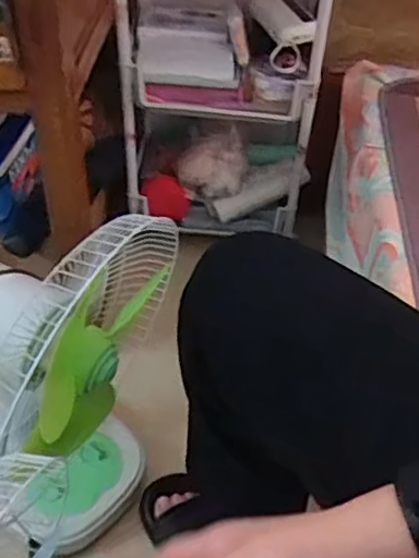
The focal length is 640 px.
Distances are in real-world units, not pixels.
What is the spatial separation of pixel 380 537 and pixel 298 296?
0.664ft

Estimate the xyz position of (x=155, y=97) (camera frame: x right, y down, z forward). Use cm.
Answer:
(-8.1, -27.5, 96.1)

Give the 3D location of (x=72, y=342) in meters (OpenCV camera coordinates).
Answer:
(-0.131, 0.061, 0.623)

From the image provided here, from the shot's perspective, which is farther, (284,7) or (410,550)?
(284,7)

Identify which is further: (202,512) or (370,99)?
(370,99)

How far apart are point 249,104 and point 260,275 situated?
1.660 ft

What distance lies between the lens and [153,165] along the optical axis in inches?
46.17

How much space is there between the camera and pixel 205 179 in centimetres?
108.2

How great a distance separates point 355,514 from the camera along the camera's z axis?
361 millimetres

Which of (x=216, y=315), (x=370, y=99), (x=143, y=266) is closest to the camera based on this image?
(x=216, y=315)

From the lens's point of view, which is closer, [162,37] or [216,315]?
[216,315]

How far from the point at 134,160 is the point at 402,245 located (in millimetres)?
491

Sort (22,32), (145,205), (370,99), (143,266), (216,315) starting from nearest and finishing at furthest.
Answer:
(216,315) → (22,32) → (143,266) → (370,99) → (145,205)

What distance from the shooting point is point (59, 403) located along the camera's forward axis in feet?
1.917

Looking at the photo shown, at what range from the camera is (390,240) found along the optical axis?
0.726 metres

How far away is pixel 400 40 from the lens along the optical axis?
1.033m

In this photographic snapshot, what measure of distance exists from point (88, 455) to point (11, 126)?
430 mm

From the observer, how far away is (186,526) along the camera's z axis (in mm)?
806

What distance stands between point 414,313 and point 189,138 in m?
0.689

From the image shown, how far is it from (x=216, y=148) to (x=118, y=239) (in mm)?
444

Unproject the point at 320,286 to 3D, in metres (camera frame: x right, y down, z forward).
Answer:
(0.088, 0.006, 0.504)

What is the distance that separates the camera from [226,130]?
1038mm

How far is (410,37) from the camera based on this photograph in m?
1.023
